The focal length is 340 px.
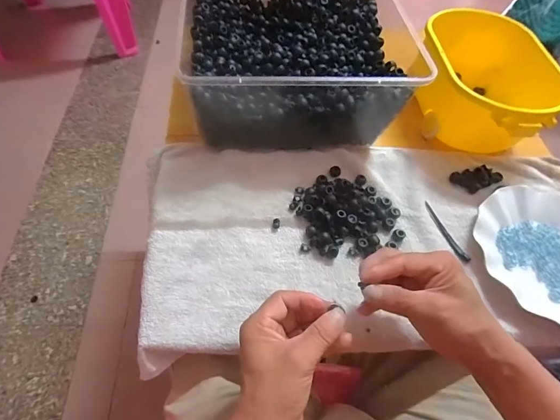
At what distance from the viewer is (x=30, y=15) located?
1.425m

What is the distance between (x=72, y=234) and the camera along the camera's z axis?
0.917 metres

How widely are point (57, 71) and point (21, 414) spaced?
1546 millimetres

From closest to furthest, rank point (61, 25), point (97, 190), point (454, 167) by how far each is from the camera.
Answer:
1. point (454, 167)
2. point (97, 190)
3. point (61, 25)

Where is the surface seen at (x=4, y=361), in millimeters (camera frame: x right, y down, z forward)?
(-633, 348, 725)

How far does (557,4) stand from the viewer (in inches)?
49.24

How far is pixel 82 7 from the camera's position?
161.9 cm

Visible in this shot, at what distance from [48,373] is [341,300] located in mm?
739

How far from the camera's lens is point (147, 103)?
1.161 meters

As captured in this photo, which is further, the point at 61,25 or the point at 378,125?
the point at 61,25

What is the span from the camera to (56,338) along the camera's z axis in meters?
0.779

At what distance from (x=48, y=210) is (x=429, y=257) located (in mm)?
1042

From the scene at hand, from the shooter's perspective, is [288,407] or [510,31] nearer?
[288,407]

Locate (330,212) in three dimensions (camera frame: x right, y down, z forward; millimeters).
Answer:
(61, 3, 433)

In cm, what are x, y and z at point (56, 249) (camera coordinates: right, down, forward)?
(-62.2, 10.9, 88.6)

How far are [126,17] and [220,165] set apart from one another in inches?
46.74

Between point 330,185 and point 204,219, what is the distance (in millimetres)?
172

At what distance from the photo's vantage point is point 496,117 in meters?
0.461

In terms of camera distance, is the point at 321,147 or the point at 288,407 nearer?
the point at 288,407

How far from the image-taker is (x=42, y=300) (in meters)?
0.816

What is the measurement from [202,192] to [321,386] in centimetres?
37.8

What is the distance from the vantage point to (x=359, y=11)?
0.521 metres

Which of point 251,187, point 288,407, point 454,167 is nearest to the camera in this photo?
point 288,407
